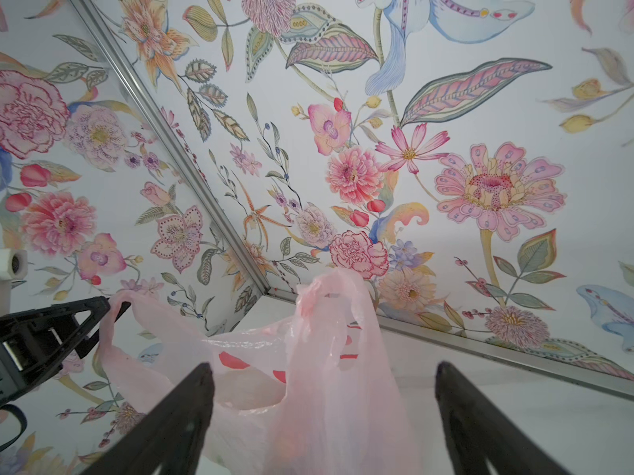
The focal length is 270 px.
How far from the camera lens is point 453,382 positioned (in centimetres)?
8.4

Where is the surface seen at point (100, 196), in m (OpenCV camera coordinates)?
(-0.511, -0.092, 0.633)

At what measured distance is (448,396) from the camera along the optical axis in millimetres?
88

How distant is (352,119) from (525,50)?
220 mm

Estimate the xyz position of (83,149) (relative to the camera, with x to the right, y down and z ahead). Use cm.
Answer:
(-53.2, -19.0, 60.5)

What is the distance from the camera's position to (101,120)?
62.5 centimetres

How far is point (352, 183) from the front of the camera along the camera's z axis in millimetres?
491

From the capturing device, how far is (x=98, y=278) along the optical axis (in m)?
0.642

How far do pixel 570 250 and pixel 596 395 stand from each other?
205 millimetres

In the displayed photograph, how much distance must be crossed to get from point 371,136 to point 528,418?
45.6cm

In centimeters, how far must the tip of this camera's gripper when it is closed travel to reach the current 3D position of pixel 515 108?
35.1

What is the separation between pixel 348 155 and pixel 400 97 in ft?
0.419

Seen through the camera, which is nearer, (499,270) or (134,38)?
(499,270)

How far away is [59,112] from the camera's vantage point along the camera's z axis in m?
0.572

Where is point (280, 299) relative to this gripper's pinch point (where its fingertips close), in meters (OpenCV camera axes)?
(-0.120, 0.138, 0.778)

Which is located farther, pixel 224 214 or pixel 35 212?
pixel 224 214

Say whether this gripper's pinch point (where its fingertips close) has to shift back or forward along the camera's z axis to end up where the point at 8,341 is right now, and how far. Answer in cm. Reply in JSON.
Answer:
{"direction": "forward", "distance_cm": 14.3}

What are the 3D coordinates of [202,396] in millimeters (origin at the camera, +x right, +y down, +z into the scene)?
(-38, 49, 91)

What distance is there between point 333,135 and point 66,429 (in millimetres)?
827

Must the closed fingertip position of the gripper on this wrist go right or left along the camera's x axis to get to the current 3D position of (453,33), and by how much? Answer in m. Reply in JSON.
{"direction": "right", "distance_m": 0.151}

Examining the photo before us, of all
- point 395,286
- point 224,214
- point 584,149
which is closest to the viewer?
point 584,149

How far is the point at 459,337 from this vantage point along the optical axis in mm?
547

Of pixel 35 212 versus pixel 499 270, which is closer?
pixel 499 270

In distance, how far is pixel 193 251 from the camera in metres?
0.799

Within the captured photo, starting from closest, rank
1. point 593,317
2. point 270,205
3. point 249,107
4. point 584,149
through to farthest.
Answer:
point 584,149, point 593,317, point 249,107, point 270,205

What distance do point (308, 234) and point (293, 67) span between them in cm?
34.7

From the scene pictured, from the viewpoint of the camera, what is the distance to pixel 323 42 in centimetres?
36.6
